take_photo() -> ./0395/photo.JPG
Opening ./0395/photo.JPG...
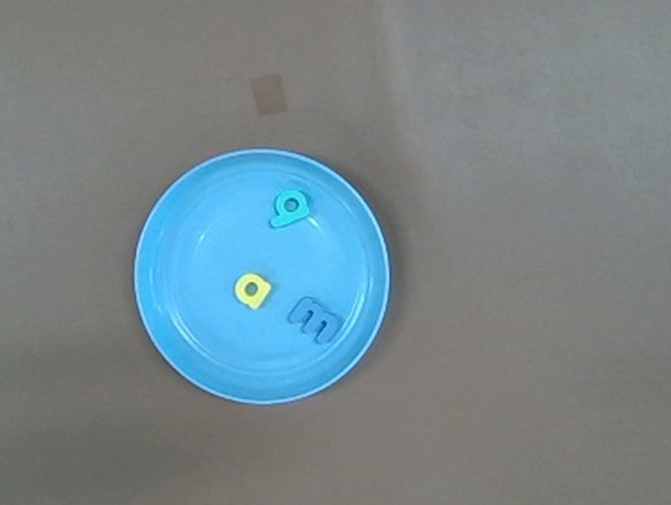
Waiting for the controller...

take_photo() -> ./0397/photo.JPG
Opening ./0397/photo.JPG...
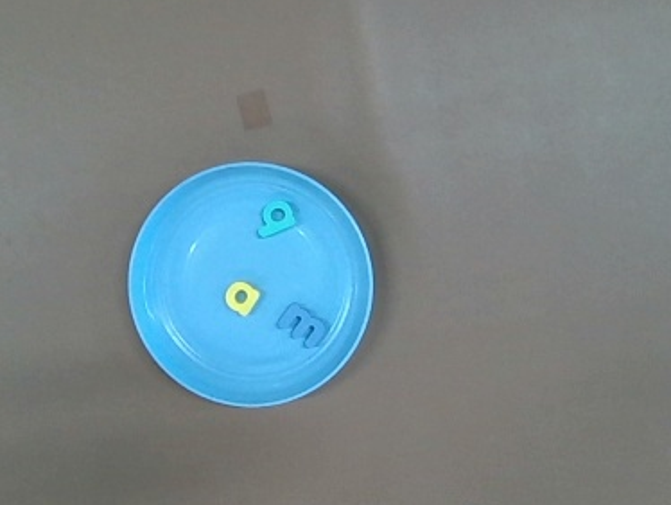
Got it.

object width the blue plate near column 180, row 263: 0.20 meters
